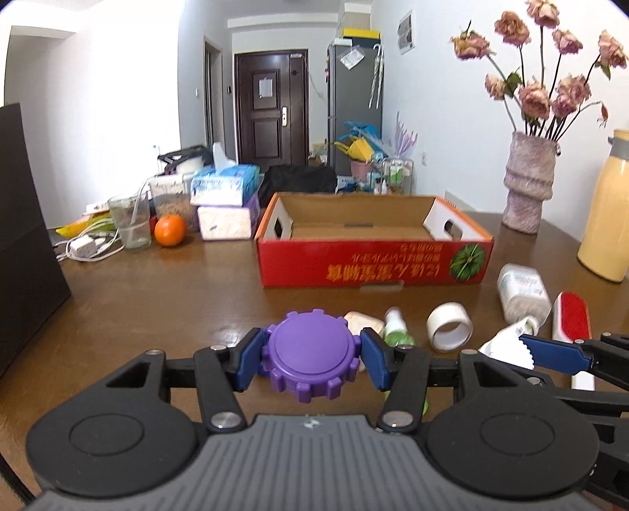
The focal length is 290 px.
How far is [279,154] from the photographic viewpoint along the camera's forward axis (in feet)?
14.818

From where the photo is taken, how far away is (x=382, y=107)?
2.693 m

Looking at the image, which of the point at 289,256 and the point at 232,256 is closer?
the point at 289,256

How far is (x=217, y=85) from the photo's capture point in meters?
3.365

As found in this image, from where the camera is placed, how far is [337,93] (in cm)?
264.1

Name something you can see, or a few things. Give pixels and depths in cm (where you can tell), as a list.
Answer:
- glass (130, 221)
- open red cardboard box (374, 267): 37.0 cm
- yellow flask (607, 212)
- tape roll (449, 331): 29.9 cm
- white pill bottle (523, 293): 29.0 cm
- purple toothed lid (312, 353): 13.5 cm

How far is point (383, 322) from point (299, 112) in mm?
4588

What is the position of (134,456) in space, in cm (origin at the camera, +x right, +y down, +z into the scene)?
(-3.5, 3.8, 4.1)

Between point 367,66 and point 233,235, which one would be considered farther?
point 367,66

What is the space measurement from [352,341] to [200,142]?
3373mm

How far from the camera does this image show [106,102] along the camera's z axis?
6.771ft

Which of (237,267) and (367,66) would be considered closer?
(237,267)

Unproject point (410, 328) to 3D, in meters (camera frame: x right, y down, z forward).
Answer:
(0.109, 0.073, 0.311)

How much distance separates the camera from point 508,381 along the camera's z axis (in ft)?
0.231

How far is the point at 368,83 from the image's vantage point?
2585mm

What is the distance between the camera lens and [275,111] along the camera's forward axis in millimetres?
4185

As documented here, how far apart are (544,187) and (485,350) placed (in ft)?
1.965

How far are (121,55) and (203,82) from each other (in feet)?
3.621
